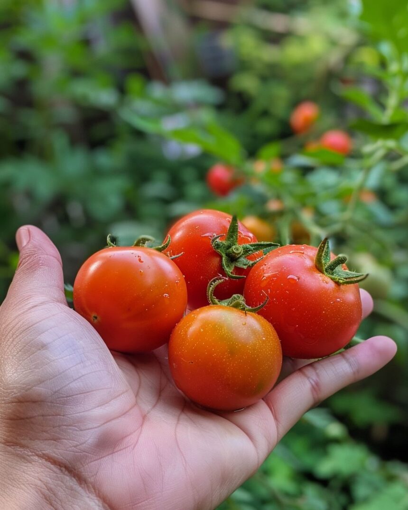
(1) I need the width of the unripe orange tomato at x=304, y=116. In cm, please.
Solution: 3cm.
(2) How far from the camera would you say the green leaf at x=192, y=135 is? In cm, please.
Solution: 54cm.
(3) So how long's the unripe orange tomato at x=304, y=116? In cm, please.
Solution: 4cm.
(4) How long is the green leaf at x=192, y=135, as best you can tell? In cm, please.
Solution: 10cm.
